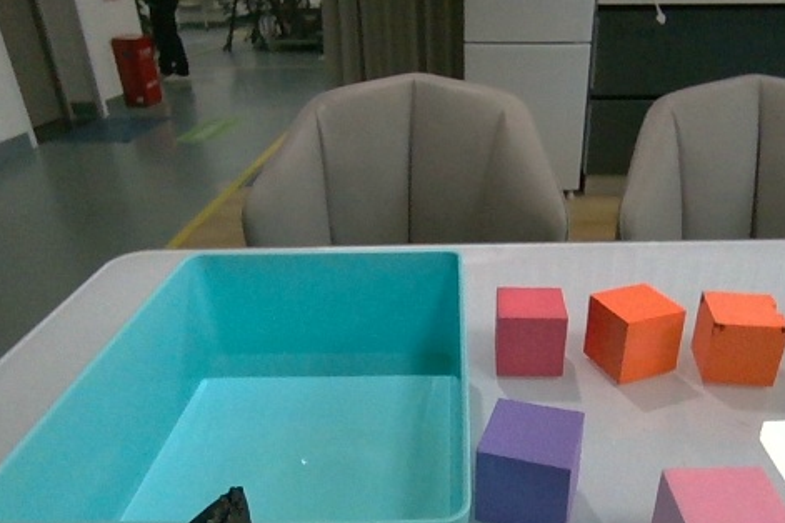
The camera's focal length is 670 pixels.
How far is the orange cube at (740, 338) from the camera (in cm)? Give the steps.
Physical size ≈ 7.7 cm
Opposite edges: (737, 384), (743, 294)
Size in the image = √((743 − 737)² + (384 − 294)²) = 90 px
Distance = focal length × physical size ÷ size in the image = 670 × 7.7 ÷ 90 = 57.3 cm
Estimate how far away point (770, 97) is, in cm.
100.1
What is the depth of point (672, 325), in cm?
55.7
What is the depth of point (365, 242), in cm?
106.3
